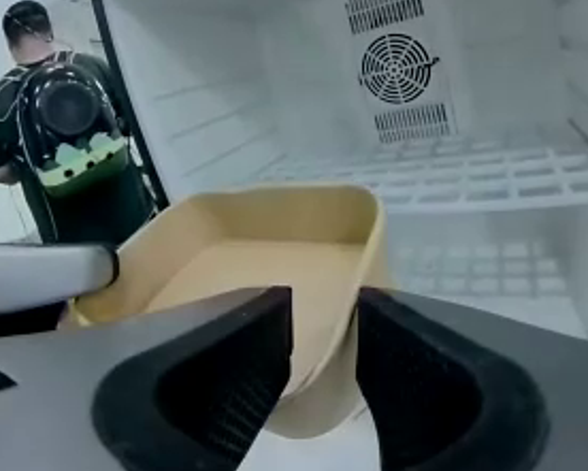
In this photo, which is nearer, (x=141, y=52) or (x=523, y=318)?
(x=141, y=52)

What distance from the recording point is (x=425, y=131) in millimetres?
343

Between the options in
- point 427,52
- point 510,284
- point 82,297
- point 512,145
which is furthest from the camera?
point 510,284

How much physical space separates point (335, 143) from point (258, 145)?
10.4 centimetres

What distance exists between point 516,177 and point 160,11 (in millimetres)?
355

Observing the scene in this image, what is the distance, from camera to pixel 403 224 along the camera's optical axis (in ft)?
1.419

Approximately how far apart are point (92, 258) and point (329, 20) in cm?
34.3

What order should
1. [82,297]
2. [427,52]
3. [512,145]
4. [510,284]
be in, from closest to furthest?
[82,297] → [512,145] → [427,52] → [510,284]

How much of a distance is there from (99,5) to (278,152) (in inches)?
10.96

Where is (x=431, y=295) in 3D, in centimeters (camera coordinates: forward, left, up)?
(36.7, -15.8, -7.5)

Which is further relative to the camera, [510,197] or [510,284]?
[510,284]

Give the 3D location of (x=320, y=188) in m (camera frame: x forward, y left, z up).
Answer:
(0.168, -0.014, 0.024)

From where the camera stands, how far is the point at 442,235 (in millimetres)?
411

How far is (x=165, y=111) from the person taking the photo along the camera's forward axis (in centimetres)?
28.6

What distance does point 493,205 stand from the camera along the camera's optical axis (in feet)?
0.627

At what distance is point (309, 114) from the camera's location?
1.339ft

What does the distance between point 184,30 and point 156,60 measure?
0.052 meters

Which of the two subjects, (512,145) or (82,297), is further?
(512,145)

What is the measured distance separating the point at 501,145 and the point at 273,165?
0.916 ft

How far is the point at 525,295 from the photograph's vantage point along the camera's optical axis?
30.8cm

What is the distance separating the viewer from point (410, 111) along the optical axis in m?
0.337

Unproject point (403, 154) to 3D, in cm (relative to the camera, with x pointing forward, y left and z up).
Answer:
(32.7, -11.9, 8.4)

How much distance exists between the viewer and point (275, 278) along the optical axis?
182 mm
